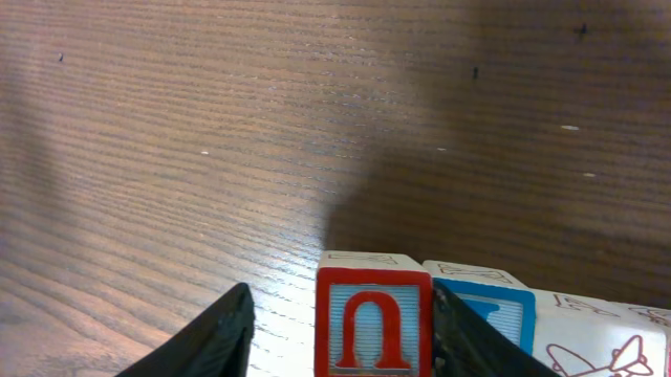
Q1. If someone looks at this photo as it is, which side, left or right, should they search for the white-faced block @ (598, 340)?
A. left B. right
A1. B. right

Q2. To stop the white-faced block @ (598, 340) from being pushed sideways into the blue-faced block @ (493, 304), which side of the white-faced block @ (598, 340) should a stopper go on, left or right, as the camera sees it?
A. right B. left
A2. B. left

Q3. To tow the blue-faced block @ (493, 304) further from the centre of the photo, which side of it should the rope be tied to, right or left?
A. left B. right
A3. B. right

